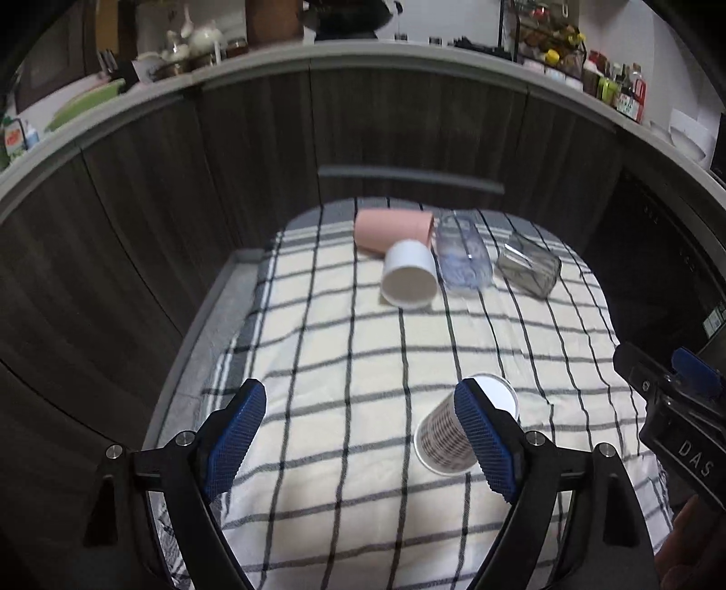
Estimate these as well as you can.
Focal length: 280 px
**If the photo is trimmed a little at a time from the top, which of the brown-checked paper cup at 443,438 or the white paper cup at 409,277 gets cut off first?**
the white paper cup

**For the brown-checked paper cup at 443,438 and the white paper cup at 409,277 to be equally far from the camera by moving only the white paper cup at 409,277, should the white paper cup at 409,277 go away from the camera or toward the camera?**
toward the camera

